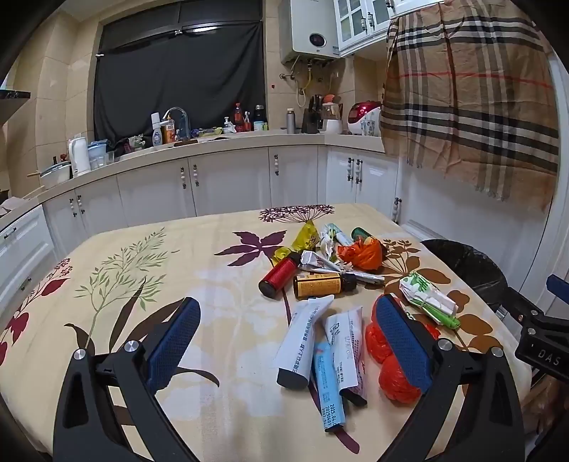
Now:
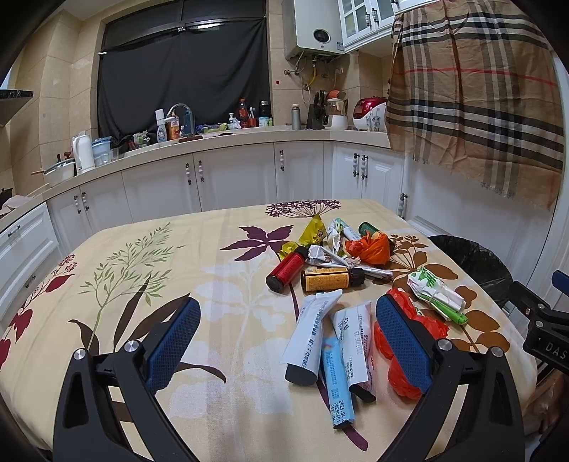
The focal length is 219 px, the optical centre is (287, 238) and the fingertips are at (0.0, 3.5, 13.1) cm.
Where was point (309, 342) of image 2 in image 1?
[300, 347]
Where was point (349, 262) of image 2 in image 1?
[341, 268]
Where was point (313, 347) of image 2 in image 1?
[304, 352]
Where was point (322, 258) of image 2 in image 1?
[314, 264]
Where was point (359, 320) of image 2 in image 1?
[350, 325]
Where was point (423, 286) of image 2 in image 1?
[415, 291]
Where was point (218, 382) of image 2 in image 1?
[212, 386]
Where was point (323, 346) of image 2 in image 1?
[314, 351]
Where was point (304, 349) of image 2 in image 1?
[296, 354]
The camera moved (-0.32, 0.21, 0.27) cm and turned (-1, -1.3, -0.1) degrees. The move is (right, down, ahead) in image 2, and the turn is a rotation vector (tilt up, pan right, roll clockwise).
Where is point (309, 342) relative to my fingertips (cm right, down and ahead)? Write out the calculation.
In image 1: (300, 347)
Lens distortion: small
With the camera's turn undone = (300, 347) rotated by (1, 1.3, 0.1) degrees = (305, 342)
Shift in x = 305 − 309 = -4 px, too small to triangulate
Depth ≈ 14.5 cm
Right of the camera ≈ 1.6 cm
Down from the camera ≈ 7.5 cm
From the fingertips = (right, down, depth) − fingertips = (1.6, 7.5, 14.5) − (0.0, 3.5, 13.1) = (1.6, 4.0, 1.4) cm
Would closing now pinch that exact spot? no
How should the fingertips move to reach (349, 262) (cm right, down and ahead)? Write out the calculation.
In image 1: (341, 268)
Lens distortion: small
With the camera's turn undone = (341, 268) rotated by (1, 1.3, 0.1) degrees = (346, 264)
Shift in x = 346 − 349 = -3 px, too small to triangulate
Depth ≈ 25.9 cm
Right of the camera ≈ 7.6 cm
Down from the camera ≈ 3.0 cm
From the fingertips = (right, down, depth) − fingertips = (7.6, 3.0, 25.9) − (0.0, 3.5, 13.1) = (7.6, -0.5, 12.8) cm
Would closing now pinch that exact spot? no
